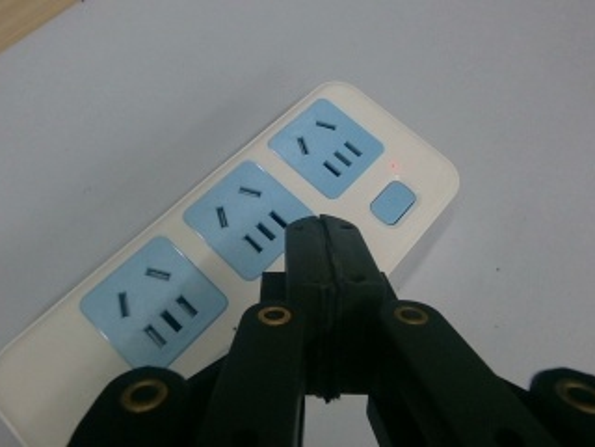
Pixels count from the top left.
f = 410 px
The distance from the camera to the small red light at (395, 177) is 156 millimetres.
The z-distance from the camera to the spot at pixel (235, 140) is 187 millimetres.
The strip at (119, 270) sits 127 millimetres from the camera.
Looking through the camera, the switch at (395, 202) is about 152 millimetres away.
The camera's distance to the spot at pixel (259, 51) comes out to 210 millimetres.
The estimated depth of the spot at pixel (259, 310) from the camera is 74 millimetres.
Seen from the camera, the spot at pixel (155, 51) lies at a depth of 201 millimetres.
